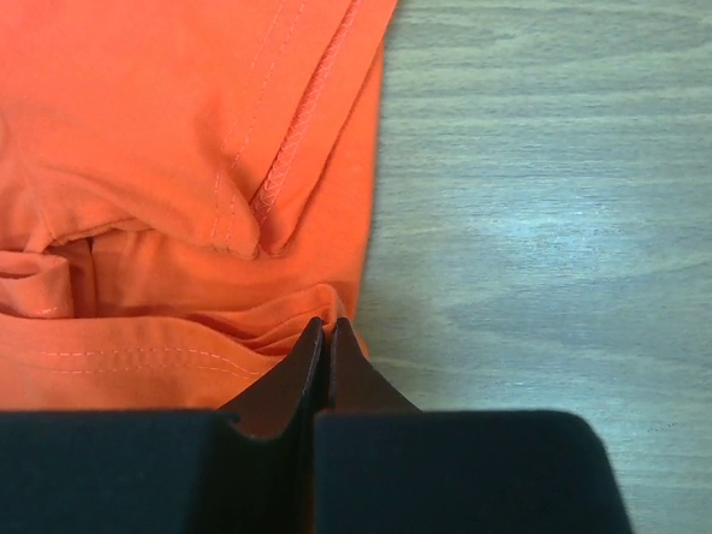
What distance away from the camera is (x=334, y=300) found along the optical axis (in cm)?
15.6

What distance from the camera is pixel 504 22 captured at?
0.159 metres

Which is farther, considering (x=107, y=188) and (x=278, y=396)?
(x=107, y=188)

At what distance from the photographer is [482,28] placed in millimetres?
160

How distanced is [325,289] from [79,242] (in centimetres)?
9.0

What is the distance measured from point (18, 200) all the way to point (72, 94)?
0.042 meters

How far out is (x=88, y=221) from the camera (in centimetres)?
15.8

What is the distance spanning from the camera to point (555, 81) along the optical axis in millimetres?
159

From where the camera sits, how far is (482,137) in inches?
6.41

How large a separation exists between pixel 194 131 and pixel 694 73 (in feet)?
0.545

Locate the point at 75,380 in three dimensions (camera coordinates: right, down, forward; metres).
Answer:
(-0.091, 0.037, 0.150)

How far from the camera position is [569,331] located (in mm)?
166

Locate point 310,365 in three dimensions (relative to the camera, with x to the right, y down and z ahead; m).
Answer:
(-0.010, 0.022, 0.104)

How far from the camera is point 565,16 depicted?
0.157m

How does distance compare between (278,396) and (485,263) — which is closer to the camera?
(278,396)

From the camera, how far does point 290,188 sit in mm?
160

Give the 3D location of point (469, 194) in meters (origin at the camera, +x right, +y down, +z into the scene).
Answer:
(0.039, -0.025, 0.165)

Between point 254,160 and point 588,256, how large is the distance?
0.119 metres

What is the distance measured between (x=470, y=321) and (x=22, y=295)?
0.492ft

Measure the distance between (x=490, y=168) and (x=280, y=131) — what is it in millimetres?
73
